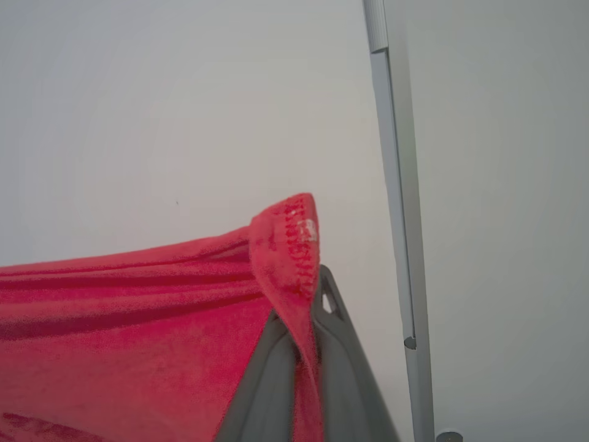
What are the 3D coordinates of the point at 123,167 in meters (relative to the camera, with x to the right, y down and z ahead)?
(-0.230, -0.071, 0.411)

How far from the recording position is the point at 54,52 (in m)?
0.381

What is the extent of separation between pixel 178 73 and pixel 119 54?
7.7 cm

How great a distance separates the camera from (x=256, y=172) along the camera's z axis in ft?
1.354

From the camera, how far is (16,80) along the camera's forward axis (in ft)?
1.292

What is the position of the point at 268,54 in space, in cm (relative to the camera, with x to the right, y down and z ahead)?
(-3.2, -20.8, 37.6)

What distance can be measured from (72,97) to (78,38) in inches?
2.88

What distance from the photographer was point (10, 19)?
38.3 cm

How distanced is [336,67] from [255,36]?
108mm

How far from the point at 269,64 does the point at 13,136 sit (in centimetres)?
35.9

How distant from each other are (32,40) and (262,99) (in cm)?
30.5

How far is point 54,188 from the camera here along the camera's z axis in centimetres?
42.2

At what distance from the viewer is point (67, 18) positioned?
374mm

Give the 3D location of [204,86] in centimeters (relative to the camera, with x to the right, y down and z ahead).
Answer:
(-11.3, -17.0, 38.4)

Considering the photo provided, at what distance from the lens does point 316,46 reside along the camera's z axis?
374 mm

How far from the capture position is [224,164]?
41.0cm

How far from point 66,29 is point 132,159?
0.586 ft

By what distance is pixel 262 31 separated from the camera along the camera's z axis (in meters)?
0.370
